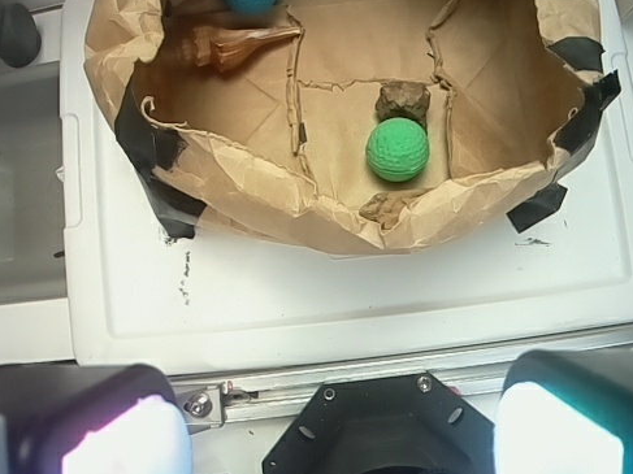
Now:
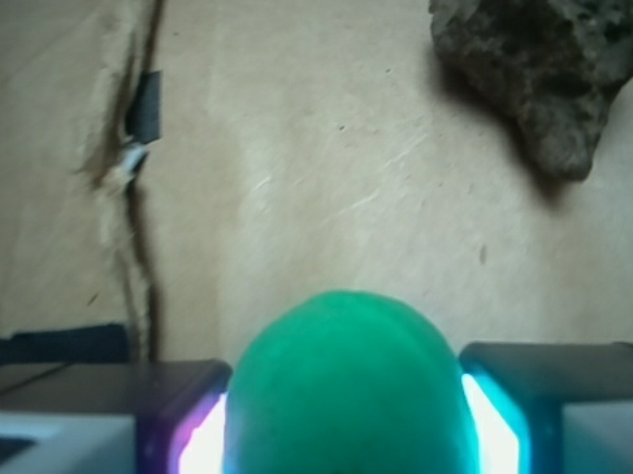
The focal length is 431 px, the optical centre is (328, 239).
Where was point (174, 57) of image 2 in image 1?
[306, 118]
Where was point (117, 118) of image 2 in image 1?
[298, 136]
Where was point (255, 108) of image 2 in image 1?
[332, 129]
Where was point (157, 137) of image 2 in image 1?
[307, 140]
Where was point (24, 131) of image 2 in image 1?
[267, 142]
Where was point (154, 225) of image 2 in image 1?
[311, 163]
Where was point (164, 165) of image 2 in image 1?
[310, 147]
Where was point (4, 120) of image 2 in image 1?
[258, 140]
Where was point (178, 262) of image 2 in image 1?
[320, 172]
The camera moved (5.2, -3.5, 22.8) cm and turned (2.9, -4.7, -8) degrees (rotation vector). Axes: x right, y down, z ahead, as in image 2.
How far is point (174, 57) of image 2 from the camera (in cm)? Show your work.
Match in image 1: (306, 118)
Lens distortion: small
With the camera's turn undone = (306, 118) rotated by (-2.9, 4.7, 8) degrees = (357, 142)
Shift in x = 357 - 174 = 183 px
Pixels from centre = 357 - 328 = 29 px
Depth = (focal length · move right - pixels from centre · move ahead) / shift = (431 · 5.2 - 29 · 22.8) / 183 = (2241.2 - 661.2) / 183 = 1580 / 183 = 8.6 cm
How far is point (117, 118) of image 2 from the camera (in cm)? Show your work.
Match in image 1: (298, 136)
Lens distortion: small
With the camera's turn undone = (298, 136) rotated by (-2.9, 4.7, 8) degrees = (346, 158)
Shift in x = 346 - 117 = 229 px
Pixels from centre = 346 - 328 = 18 px
Depth = (focal length · move right - pixels from centre · move ahead) / shift = (431 · 5.2 - 18 · 22.8) / 229 = (2241.2 - 410.4) / 229 = 1830.8 / 229 = 8.0 cm
